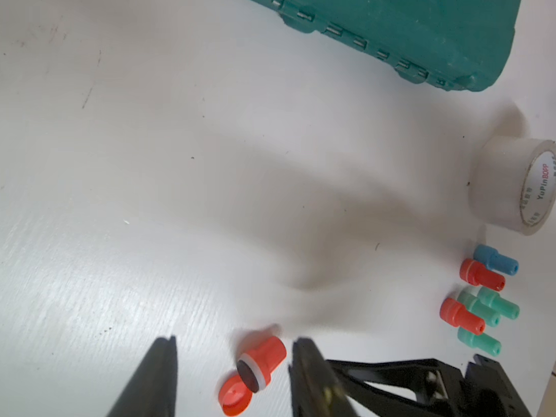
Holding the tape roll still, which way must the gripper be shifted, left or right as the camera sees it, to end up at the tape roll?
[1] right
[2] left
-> [1] right
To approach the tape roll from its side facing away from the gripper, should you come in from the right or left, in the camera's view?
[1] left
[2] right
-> [2] right
